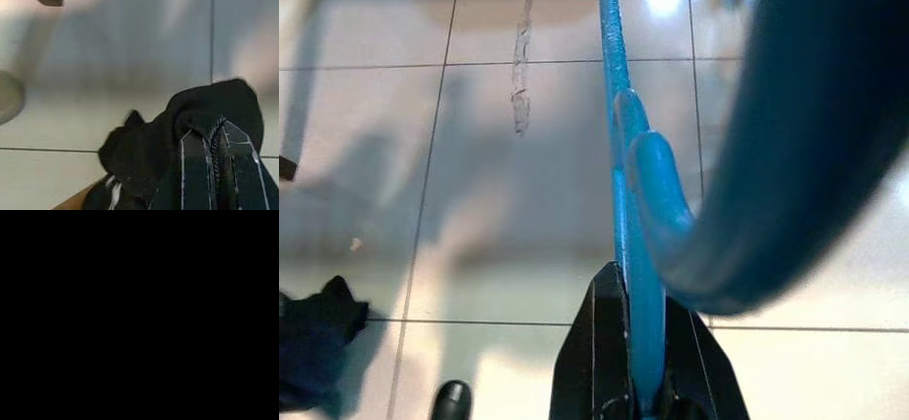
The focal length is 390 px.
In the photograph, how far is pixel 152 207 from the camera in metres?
0.078

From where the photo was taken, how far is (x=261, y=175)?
0.257 feet

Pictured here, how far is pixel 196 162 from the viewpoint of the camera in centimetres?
8.3

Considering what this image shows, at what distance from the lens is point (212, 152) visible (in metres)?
0.090

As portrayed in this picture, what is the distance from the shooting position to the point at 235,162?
8.2 cm

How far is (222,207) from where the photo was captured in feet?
0.256

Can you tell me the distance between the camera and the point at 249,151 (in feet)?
0.282

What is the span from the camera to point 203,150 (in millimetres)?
87
